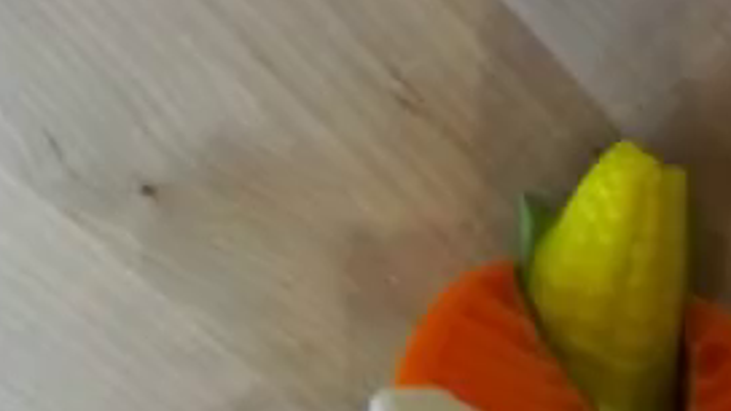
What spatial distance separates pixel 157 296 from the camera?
0.207 metres

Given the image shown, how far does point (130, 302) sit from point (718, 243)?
0.406 ft

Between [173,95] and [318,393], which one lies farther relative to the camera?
[318,393]

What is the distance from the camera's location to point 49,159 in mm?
197

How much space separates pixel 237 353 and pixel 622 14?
0.105 meters

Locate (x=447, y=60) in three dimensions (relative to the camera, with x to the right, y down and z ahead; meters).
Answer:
(0.016, -0.028, 0.190)

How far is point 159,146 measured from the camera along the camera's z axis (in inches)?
7.70

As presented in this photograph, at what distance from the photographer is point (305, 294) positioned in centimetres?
20.6

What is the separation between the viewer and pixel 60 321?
0.209 metres

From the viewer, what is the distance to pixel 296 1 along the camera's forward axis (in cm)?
18.7

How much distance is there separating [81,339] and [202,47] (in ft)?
0.229

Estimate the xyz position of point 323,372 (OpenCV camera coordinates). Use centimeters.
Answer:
(-0.9, 3.7, 21.2)

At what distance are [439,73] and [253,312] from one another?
64mm

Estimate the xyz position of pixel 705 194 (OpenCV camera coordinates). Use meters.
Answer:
(0.069, -0.002, 0.199)

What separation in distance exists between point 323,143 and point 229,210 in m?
0.024

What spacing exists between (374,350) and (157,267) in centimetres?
5.0

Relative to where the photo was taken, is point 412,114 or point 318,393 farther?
point 318,393

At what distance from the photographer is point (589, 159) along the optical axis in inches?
7.75

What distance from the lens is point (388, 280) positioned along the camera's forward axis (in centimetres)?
20.5

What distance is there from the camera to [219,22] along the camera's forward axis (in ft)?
0.617
